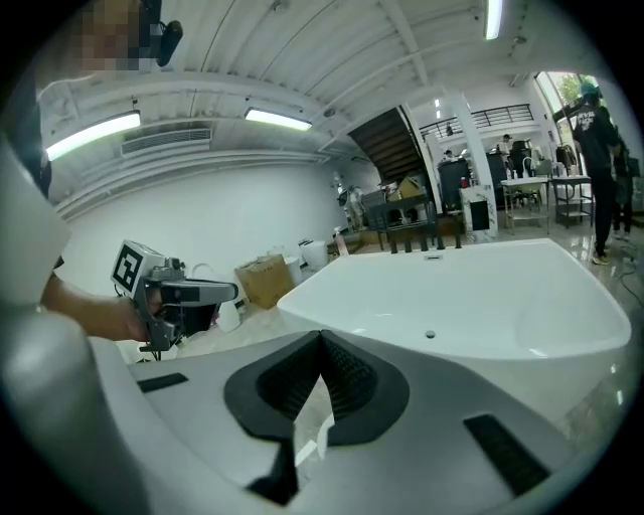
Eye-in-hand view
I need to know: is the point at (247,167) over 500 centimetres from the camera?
nope

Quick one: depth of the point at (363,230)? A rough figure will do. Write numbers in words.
three hundred eighty centimetres

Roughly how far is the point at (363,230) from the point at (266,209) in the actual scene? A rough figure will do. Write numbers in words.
two hundred forty-three centimetres

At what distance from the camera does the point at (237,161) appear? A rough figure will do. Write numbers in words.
two hundred fifty-nine centimetres

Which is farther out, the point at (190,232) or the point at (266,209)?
the point at (266,209)

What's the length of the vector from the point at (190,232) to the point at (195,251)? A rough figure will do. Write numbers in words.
thirty-four centimetres

